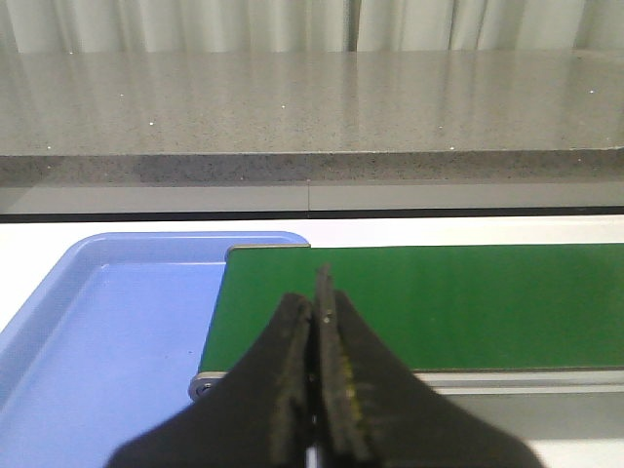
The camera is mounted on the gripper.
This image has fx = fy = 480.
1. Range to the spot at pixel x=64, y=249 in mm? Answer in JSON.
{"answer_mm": 567}
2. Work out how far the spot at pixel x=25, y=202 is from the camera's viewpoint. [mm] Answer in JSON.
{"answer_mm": 615}
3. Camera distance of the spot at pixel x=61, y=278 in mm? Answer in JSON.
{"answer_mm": 477}
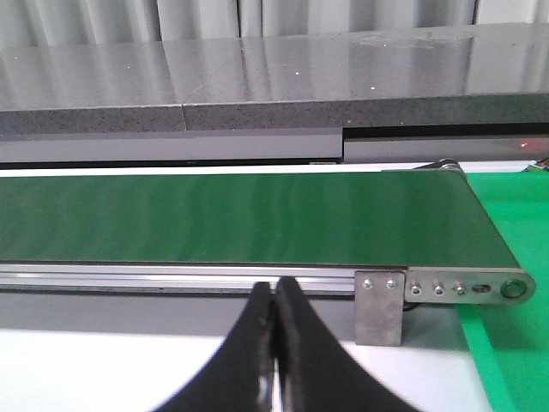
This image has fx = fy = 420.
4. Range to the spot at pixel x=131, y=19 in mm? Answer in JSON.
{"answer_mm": 1078}
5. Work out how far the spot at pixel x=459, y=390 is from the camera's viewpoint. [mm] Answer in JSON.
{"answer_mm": 285}
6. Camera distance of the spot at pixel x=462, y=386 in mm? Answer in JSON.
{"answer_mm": 288}
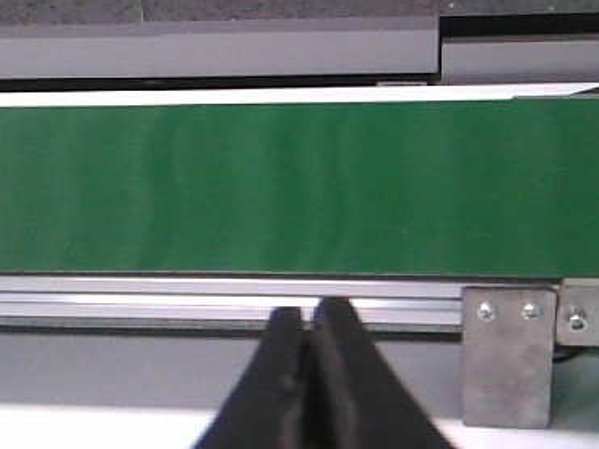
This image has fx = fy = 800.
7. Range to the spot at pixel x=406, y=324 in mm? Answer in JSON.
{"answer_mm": 313}
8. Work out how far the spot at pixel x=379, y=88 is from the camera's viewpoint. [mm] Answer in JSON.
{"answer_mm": 605}
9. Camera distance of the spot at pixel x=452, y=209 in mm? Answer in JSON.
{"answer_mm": 333}
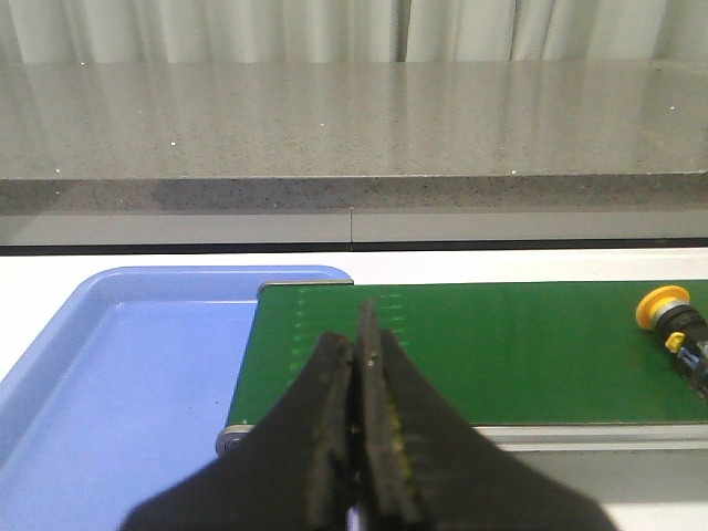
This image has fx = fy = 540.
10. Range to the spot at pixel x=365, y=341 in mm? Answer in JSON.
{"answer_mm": 108}
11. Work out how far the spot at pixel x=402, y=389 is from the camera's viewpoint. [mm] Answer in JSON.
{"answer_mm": 88}
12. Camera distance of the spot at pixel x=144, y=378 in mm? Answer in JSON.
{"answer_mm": 446}
